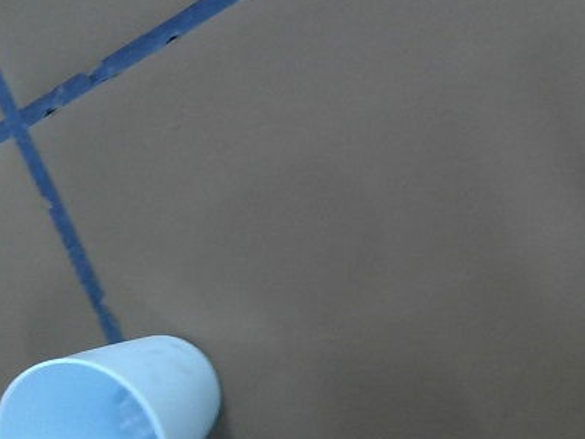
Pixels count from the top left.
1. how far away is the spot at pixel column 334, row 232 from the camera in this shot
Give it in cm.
About 30.7 centimetres.
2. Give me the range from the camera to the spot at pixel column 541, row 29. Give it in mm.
About 277 millimetres.
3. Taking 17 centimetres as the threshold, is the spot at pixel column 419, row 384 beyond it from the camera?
Yes.
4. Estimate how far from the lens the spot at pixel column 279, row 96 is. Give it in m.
About 0.310 metres.
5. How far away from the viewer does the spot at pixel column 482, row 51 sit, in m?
About 0.284 metres.
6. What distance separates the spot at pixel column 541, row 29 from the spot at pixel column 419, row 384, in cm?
About 15.9 centimetres.
